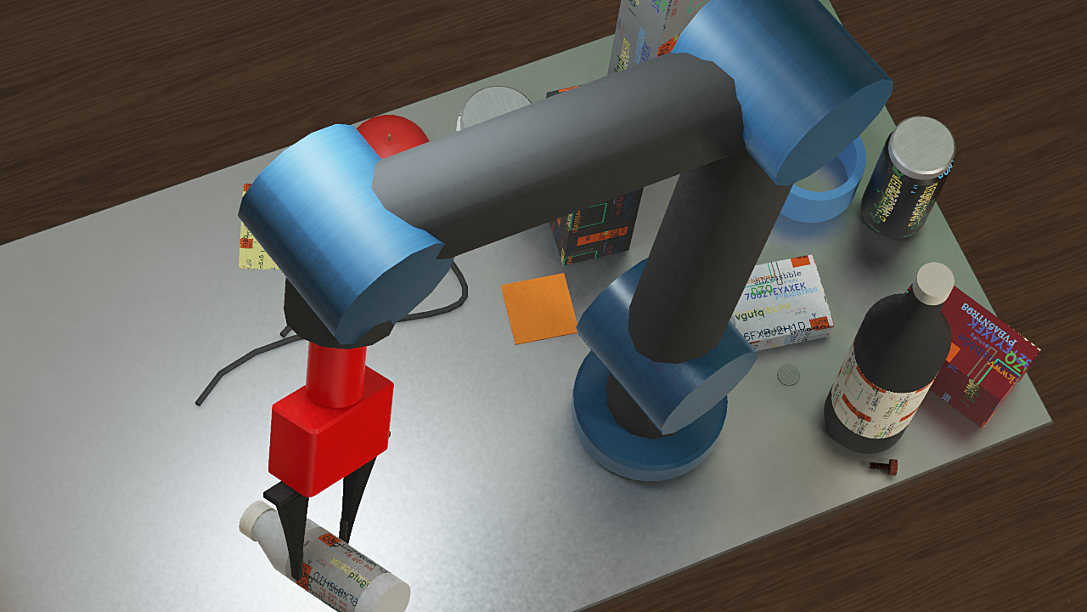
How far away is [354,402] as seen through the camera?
1.80m

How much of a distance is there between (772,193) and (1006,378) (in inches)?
19.55

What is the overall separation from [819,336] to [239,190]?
0.55m

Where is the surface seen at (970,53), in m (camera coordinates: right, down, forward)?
(0.534, -0.315, 3.101)

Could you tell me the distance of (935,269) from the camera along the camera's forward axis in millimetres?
1969

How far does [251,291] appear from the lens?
224.9 centimetres

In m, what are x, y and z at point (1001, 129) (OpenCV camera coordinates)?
(0.566, -0.218, 3.062)

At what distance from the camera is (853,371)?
2111 millimetres

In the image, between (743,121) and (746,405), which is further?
(746,405)

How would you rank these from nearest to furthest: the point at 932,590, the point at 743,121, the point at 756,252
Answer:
the point at 743,121, the point at 756,252, the point at 932,590

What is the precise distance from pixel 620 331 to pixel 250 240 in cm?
40.8

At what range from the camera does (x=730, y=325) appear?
2.06 metres

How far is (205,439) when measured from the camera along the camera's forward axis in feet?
7.19

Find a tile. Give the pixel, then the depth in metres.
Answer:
(539, 308), 2.259 metres

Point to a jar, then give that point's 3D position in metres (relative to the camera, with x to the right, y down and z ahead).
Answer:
[908,177], at (0.324, -0.114, 2.202)

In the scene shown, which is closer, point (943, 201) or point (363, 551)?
point (363, 551)

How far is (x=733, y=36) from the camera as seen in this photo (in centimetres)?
166.4

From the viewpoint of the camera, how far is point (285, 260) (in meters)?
1.70

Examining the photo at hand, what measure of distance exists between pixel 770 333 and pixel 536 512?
26.9cm
